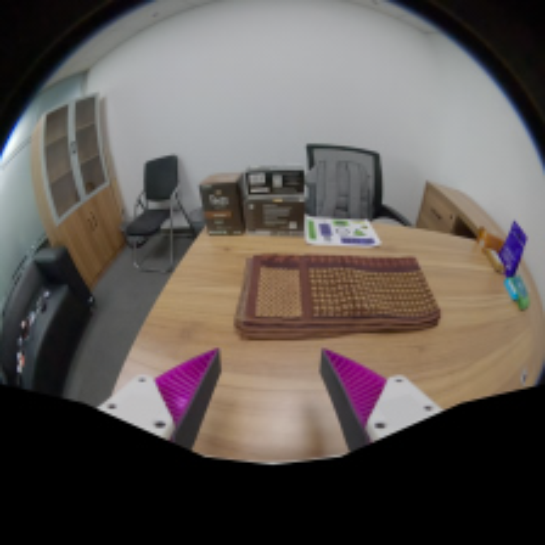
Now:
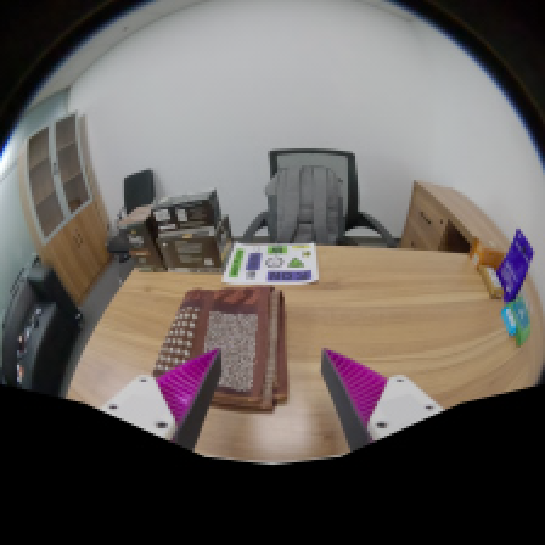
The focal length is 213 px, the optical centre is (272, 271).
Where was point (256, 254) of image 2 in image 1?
[324, 224]
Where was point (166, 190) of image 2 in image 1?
[189, 177]
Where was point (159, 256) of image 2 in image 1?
[240, 218]
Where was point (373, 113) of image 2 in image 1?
[391, 118]
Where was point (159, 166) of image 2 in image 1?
[183, 152]
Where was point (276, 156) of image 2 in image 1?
[312, 150]
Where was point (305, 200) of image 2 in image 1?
[341, 190]
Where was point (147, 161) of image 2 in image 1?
[170, 147]
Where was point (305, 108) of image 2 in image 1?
[331, 109]
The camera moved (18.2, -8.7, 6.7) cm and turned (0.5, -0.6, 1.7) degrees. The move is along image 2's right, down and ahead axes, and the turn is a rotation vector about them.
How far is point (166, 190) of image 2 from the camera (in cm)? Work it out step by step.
In image 1: (189, 177)
Lens distortion: too large to triangulate
Estimated depth ≈ 154.3 cm
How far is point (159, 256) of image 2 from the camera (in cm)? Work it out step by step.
In image 1: (240, 218)
Lens distortion: too large to triangulate
Estimated depth ≈ 43.7 cm
